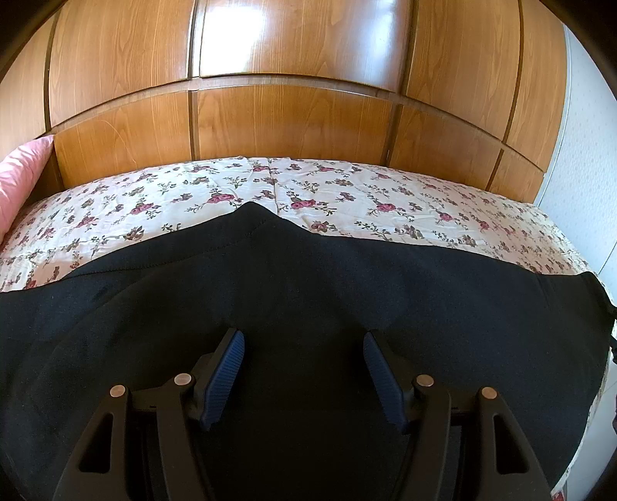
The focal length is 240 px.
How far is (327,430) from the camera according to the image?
0.084 metres

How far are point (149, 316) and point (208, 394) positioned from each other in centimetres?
6.9

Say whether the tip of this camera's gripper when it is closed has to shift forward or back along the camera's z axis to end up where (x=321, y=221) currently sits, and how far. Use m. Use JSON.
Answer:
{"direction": "forward", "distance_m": 0.095}

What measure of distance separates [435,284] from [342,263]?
2.70 inches

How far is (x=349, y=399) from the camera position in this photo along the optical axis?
0.314 ft

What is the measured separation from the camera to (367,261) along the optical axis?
14.8cm

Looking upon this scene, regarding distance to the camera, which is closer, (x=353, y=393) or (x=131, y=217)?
(x=353, y=393)

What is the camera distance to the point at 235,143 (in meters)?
0.378

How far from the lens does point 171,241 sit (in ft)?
0.476

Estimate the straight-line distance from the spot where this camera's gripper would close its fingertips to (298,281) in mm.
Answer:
28

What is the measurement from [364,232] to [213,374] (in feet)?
0.603

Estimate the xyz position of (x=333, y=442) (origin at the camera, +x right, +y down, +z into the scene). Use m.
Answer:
(0.013, 0.074, 0.080)

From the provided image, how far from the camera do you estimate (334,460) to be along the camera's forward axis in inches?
2.88

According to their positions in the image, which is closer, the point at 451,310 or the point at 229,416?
the point at 229,416

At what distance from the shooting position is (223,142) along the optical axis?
1.222ft

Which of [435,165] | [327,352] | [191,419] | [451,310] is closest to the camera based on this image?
[191,419]

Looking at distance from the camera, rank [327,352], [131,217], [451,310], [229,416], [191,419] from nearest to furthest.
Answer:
[191,419] → [229,416] → [327,352] → [451,310] → [131,217]

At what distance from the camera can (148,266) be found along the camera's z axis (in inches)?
5.22

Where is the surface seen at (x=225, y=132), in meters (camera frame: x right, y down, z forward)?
(-0.141, -0.246, 0.360)

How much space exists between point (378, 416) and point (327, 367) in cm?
3.5

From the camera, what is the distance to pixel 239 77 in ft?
0.966

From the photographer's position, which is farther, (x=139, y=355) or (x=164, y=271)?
(x=164, y=271)

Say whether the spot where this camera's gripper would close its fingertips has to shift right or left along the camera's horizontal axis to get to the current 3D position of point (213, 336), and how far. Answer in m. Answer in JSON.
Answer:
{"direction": "left", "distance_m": 0.044}

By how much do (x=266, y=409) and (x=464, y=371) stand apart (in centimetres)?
11.0

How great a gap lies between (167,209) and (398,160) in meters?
0.456

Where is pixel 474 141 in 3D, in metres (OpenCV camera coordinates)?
(0.433, -0.322, 0.418)

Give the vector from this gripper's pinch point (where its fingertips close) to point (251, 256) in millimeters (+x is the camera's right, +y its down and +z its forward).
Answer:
(-32, -42, 13)
